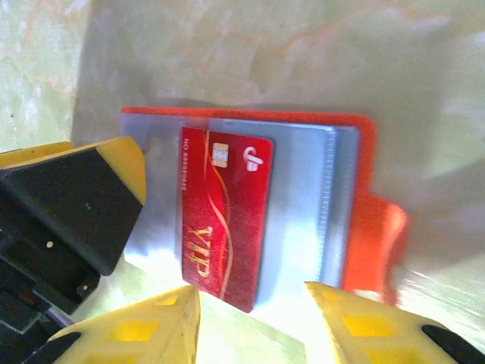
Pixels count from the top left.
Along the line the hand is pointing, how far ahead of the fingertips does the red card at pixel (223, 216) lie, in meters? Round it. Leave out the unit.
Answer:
0.06
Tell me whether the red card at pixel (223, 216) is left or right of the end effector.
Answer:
left
